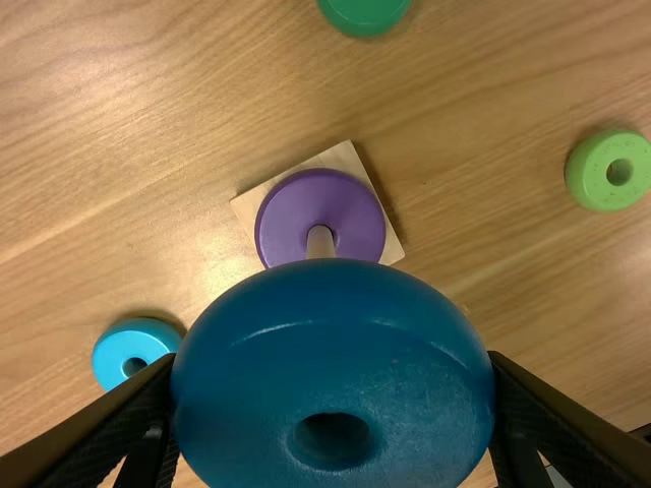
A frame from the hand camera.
1. I'm trying to tell which is farther from the camera, the peg near [320, 242] or the spot at [21, 211].
The spot at [21, 211].
2. how far the spot at [21, 211] from the spot at [603, 34]
Answer in centimetres. No need to be exact.
39 cm.
3. If you stretched a string from the peg near [320, 242] straight to the spot at [583, 158], how long would it be? Answer in centimetres. No need to be exact.
18 cm.
4. Which has the larger depth value, the spot at [194, 296] or the spot at [232, 342]?
The spot at [194, 296].
5. What's the distance to the spot at [583, 158] from the camera position? Answer in centimetres. No need to be exact.
25 cm.
